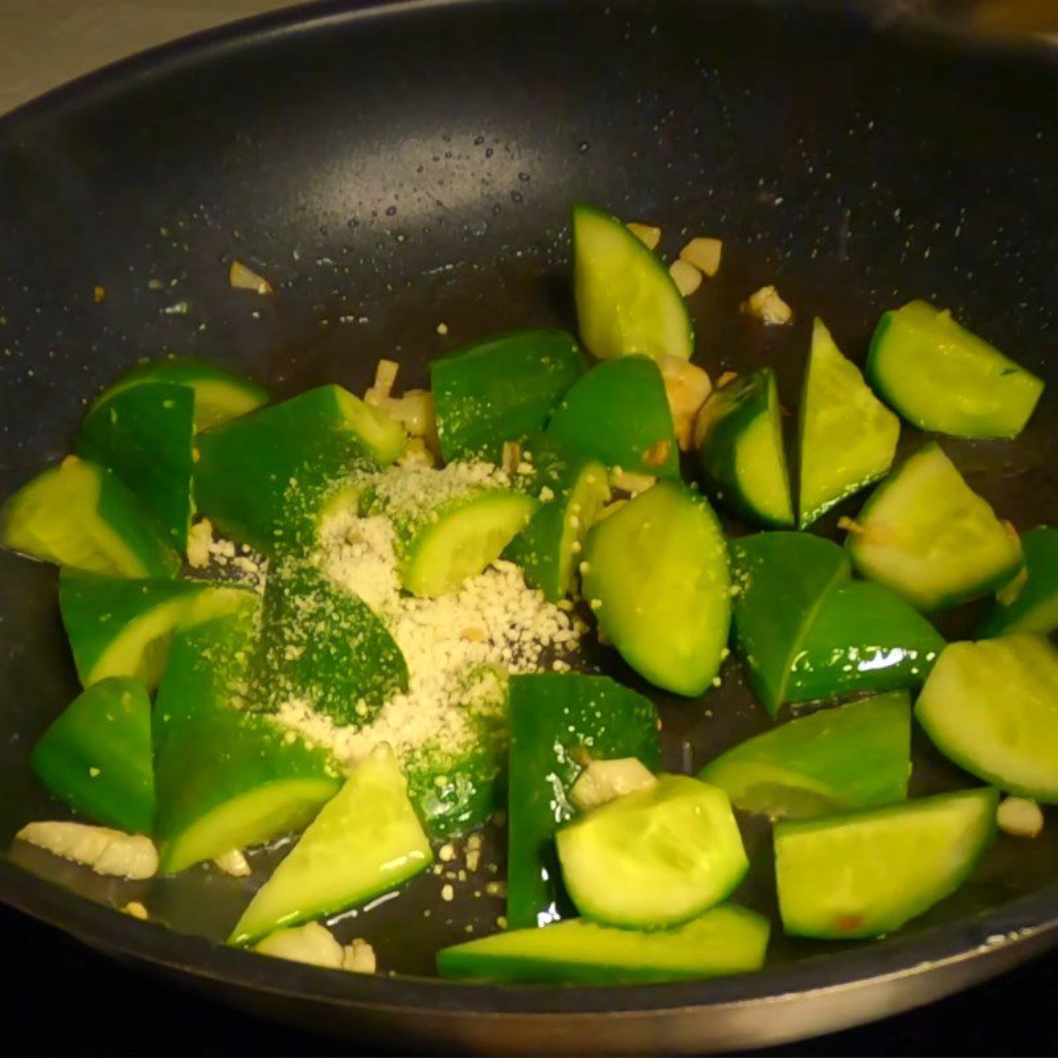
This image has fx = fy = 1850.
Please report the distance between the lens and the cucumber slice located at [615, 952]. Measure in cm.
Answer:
30.4 centimetres
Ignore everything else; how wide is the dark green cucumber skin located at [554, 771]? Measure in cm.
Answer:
2.6 centimetres
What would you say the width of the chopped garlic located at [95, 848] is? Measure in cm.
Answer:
0.8 centimetres
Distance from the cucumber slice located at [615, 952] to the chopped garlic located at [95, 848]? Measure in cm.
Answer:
9.8 centimetres
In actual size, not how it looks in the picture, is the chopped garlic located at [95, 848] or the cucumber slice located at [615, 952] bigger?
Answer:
the cucumber slice
